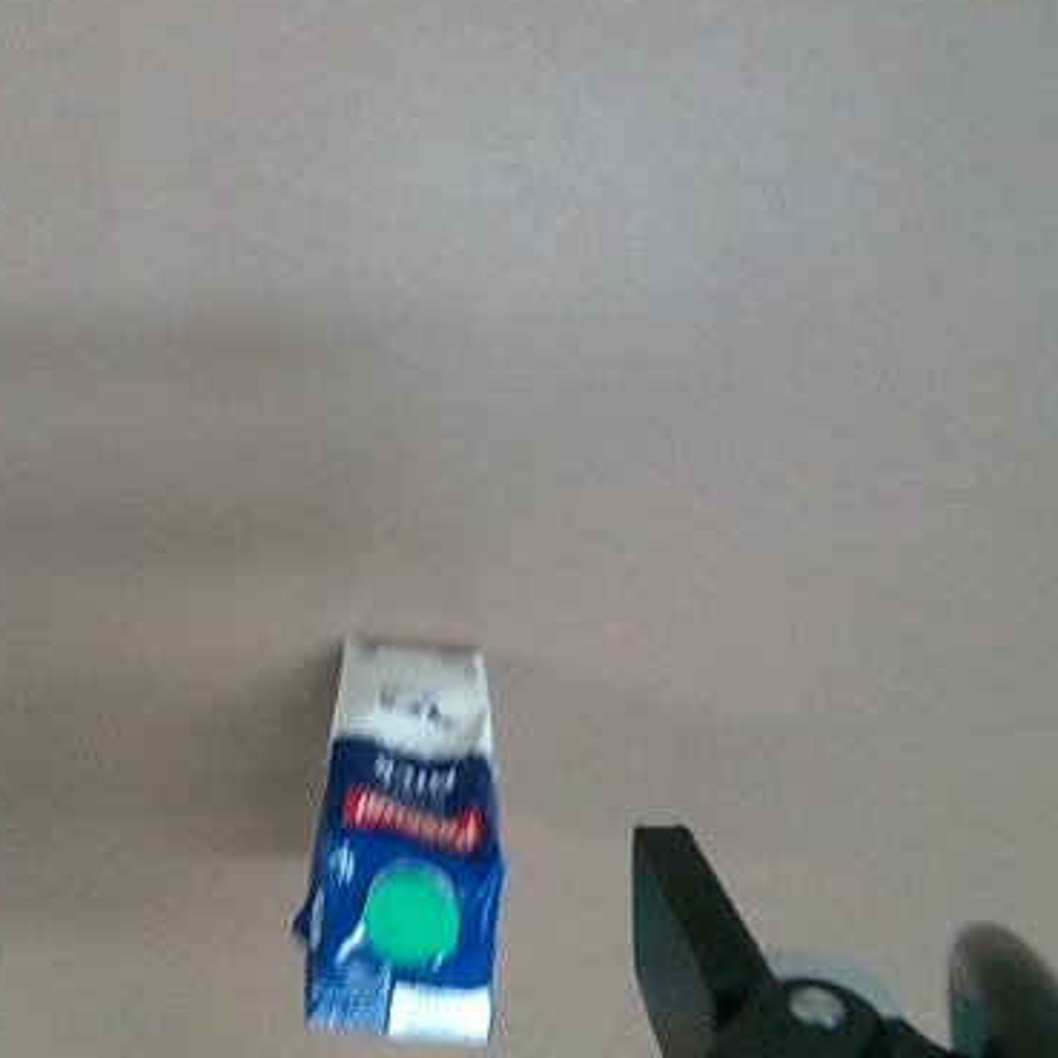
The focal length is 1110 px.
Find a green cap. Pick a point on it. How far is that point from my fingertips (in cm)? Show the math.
Where the fingertips would meet: pixel (306, 847), depth ≈ 16.4 cm
Green cap: pixel (414, 924), depth ≈ 40.6 cm
Forward = object depth - fingertip depth = 40.6 - 16.4 = 24.2 cm
Right of the fingertips ≈ 2.3 cm
Down from the fingertips ≈ 11.7 cm
Total distance = √(forward² + right² + down²) = √(24.2² + 2.3² + 11.7²) = 27.0 cm
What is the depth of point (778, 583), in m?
0.591
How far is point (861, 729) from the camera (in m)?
0.605
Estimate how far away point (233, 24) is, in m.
0.541
